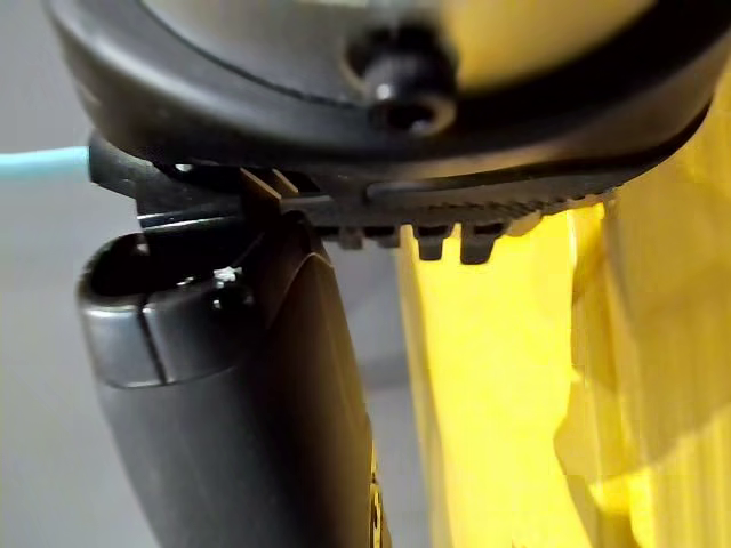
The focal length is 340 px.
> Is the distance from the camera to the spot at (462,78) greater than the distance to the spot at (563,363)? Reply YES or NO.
NO
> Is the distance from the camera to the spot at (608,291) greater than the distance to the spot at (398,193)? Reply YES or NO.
YES
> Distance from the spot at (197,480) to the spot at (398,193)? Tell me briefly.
Roughly 6.1 centimetres.
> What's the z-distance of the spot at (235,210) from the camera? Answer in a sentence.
It's 6.3 centimetres away.
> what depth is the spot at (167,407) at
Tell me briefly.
Looks like 4.9 centimetres.
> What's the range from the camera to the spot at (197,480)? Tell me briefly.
Somewhere near 5.3 centimetres.
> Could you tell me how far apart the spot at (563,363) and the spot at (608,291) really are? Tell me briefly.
About 3.8 centimetres.
